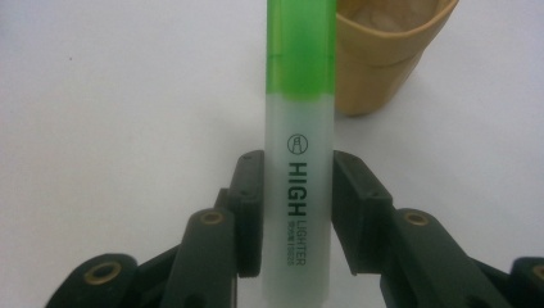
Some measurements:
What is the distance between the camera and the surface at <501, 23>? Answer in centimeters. 23.6
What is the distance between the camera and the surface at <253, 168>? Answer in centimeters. 8.9
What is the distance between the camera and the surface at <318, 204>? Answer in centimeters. 9.1
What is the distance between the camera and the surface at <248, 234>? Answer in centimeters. 7.3
